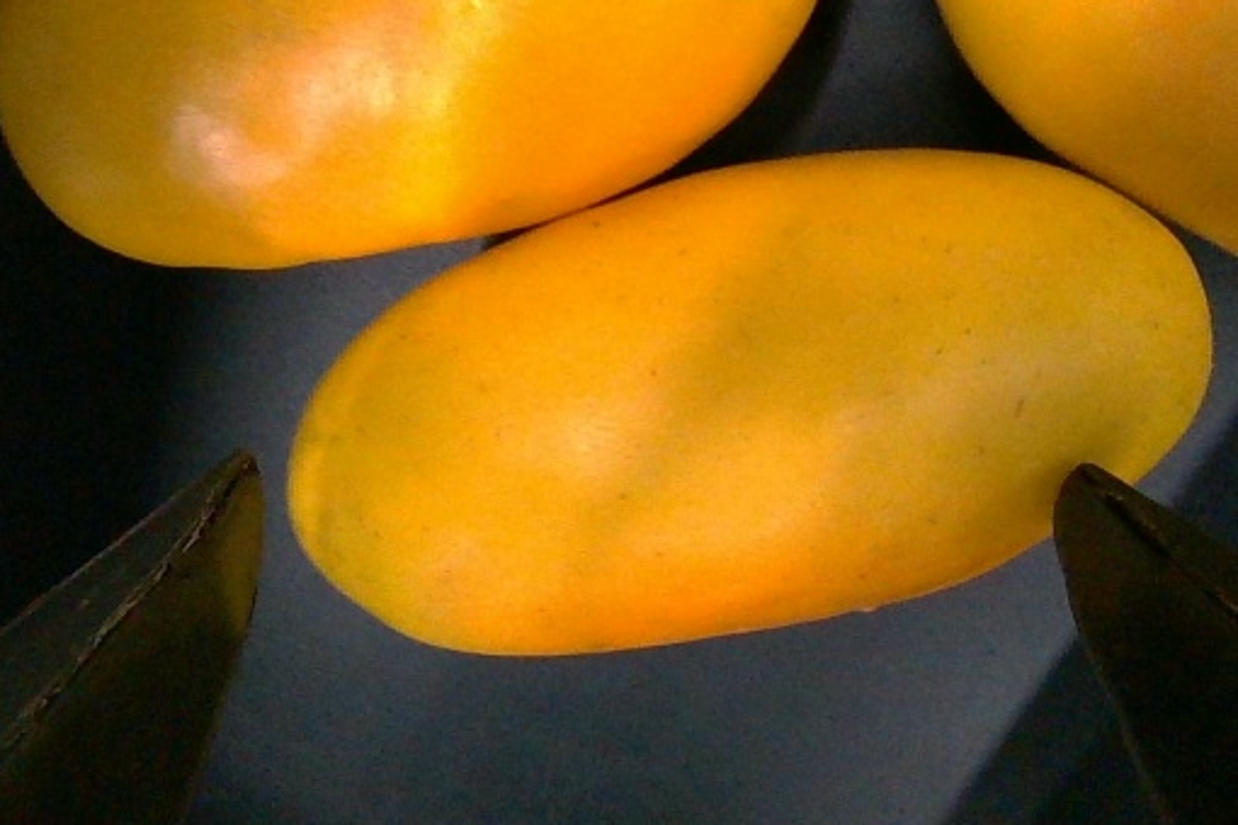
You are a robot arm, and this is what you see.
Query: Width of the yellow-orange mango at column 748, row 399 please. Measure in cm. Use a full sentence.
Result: Side to side, the width of the yellow-orange mango at column 748, row 399 is about 5.2 centimeters.
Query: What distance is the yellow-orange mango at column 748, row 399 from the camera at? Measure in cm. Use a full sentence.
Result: Relative to the camera, the yellow-orange mango at column 748, row 399 sits at a depth of 9.9 centimeters.
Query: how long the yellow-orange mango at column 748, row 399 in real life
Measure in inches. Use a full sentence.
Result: Taking its longest dimension, the yellow-orange mango at column 748, row 399 measures about 4.2 inches.
